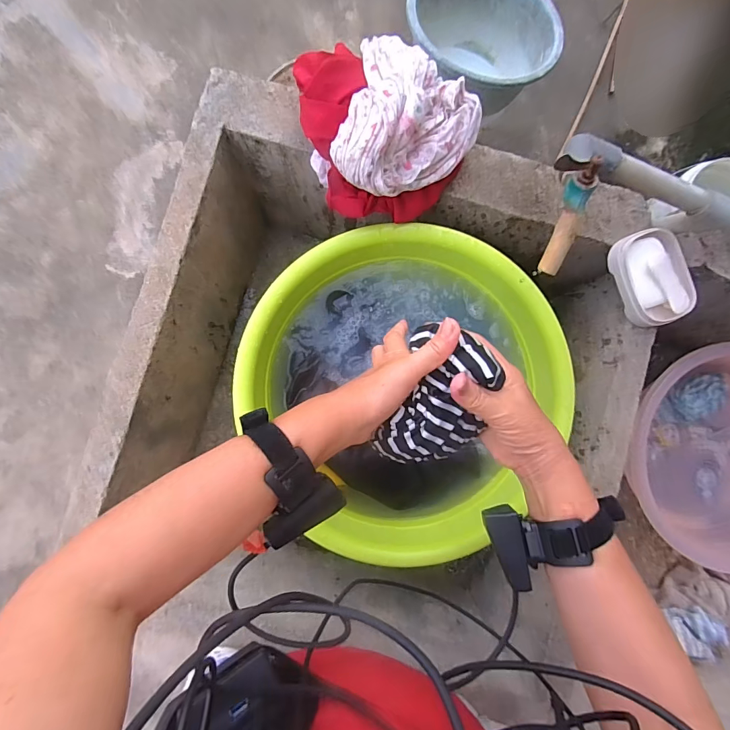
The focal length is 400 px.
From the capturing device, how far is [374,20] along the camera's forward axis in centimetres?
159.8

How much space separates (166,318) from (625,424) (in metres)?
0.64

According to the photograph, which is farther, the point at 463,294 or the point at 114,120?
the point at 114,120

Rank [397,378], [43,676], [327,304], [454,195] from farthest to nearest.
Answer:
[327,304]
[454,195]
[397,378]
[43,676]

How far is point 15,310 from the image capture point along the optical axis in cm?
141.7

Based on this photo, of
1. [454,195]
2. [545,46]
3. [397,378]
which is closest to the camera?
[397,378]

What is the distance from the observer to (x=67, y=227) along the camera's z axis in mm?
1421

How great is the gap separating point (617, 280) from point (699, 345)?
0.37m

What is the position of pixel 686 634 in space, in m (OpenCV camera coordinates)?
(0.544, 0.456, 0.680)

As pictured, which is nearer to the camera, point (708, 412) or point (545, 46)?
point (708, 412)

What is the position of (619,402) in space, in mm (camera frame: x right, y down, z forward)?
(350, 51, 553)

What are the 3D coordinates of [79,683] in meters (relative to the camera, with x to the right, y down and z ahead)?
(-0.136, 0.152, 0.192)

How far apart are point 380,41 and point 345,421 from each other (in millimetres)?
461

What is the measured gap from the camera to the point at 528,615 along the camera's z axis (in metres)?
0.57

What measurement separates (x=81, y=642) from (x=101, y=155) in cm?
177.6

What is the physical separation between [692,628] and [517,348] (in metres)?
0.58

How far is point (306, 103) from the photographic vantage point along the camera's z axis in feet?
1.51

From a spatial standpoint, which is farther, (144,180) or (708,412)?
(144,180)

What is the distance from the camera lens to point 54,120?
4.917 feet

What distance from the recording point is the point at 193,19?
1559mm

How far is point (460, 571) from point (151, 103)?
182.6 centimetres

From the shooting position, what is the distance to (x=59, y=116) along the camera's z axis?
1501 mm

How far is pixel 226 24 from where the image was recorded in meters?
1.58
